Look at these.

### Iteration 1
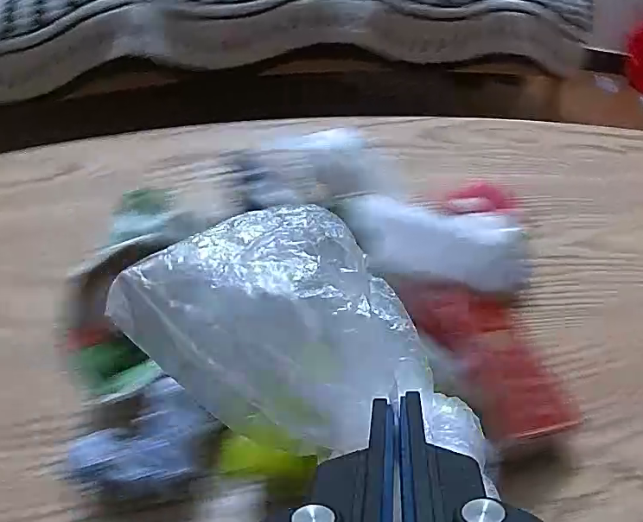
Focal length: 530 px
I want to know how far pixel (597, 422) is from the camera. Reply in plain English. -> The camera sees pixel (597, 422) at a depth of 0.257 m.
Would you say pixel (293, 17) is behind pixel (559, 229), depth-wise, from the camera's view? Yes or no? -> Yes
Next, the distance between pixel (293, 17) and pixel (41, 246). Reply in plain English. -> The Euclidean distance from pixel (293, 17) to pixel (41, 246) measures 0.742 m.

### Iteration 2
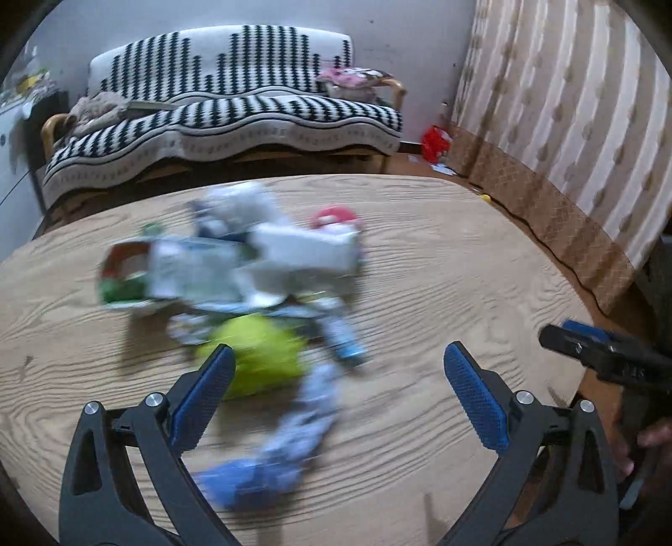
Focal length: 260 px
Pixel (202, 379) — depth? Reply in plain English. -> The depth of pixel (202, 379) is 0.080 m.

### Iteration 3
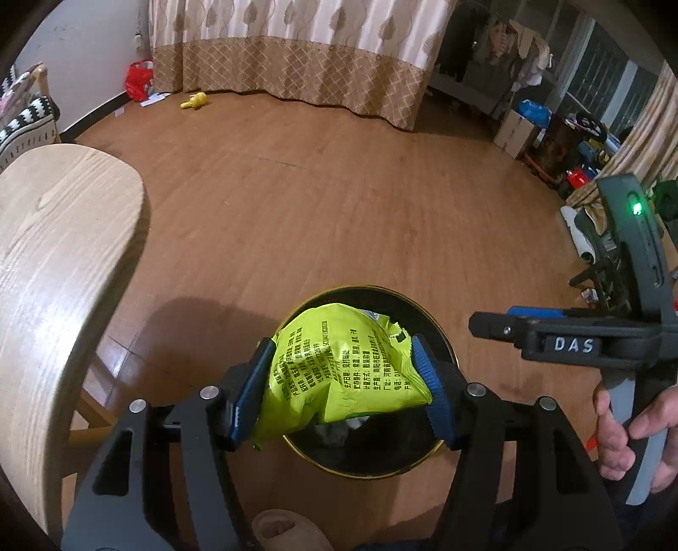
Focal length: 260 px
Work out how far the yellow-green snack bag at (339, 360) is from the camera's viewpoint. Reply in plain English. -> The image puts the yellow-green snack bag at (339, 360) at a depth of 0.091 m.
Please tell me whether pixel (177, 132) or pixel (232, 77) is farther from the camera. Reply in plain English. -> Looking at pixel (177, 132) and pixel (232, 77), the one further back is pixel (232, 77).
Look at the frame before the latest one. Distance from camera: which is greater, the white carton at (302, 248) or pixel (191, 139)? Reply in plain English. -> Comparing pixel (191, 139) and the white carton at (302, 248), the more distant object is pixel (191, 139).
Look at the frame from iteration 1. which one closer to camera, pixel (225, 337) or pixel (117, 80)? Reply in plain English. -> When pixel (225, 337) and pixel (117, 80) are compared by distance to the camera, the closer is pixel (225, 337).
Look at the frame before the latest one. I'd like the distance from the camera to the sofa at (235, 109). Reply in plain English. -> The range from the camera to the sofa at (235, 109) is 0.760 m.
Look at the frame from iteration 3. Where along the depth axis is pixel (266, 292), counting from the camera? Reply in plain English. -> The distance from the camera to pixel (266, 292) comes out to 0.590 m.
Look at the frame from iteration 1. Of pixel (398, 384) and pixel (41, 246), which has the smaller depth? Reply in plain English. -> Looking at pixel (398, 384) and pixel (41, 246), the camera sits closer to pixel (398, 384).
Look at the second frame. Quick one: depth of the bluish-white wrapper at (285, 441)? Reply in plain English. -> The camera is separated from the bluish-white wrapper at (285, 441) by 0.135 m.
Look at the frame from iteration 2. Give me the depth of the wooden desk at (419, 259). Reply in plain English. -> In camera coordinates, the wooden desk at (419, 259) has a depth of 0.328 m.
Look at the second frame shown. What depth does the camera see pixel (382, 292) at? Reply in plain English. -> Seen from the camera, pixel (382, 292) lies at a depth of 0.277 m.
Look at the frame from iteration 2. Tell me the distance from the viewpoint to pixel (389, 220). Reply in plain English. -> Pixel (389, 220) sits 0.383 m from the camera.
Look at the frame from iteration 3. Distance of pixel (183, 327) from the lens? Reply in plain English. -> As far as I can tell, pixel (183, 327) is 0.494 m from the camera.
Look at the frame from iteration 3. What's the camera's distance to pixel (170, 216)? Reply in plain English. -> Looking through the camera, pixel (170, 216) is about 0.652 m away.
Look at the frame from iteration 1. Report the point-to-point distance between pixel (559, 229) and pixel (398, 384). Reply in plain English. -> Measured in 3D, the distance from pixel (559, 229) to pixel (398, 384) is 0.308 m.
